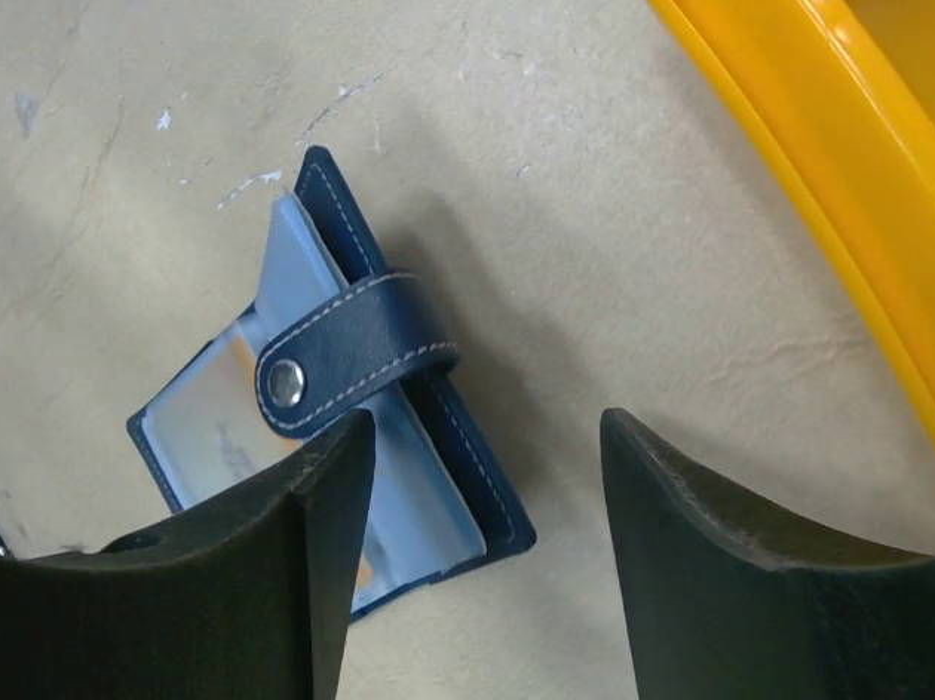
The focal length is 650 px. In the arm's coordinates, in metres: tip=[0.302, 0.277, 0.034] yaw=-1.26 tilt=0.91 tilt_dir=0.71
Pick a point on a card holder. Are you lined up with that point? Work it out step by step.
Card holder: pixel (339, 343)
Spot straight below the gripper: (527, 405)
Error right in the picture ≈ -0.019 m
Error up in the picture ≈ 0.019 m
Picture right, in the arm's axes = (cos(yaw), sin(yaw)) = (cos(-1.26), sin(-1.26)) = (0.306, -0.952)
Picture up, in the arm's axes = (-sin(yaw), cos(yaw)) = (0.952, 0.306)
Move = error right · picture right + error up · picture up = -0.019 · (0.306, -0.952) + 0.019 · (0.952, 0.306) = (0.012, 0.024) m
Goal = tip + move = (0.302, 0.277) + (0.012, 0.024) = (0.314, 0.301) m
Length of the move = √(0.012² + 0.024²) = 0.027 m
Lined up (within 0.02 m)? 0.027 ≥ 0.02, so no
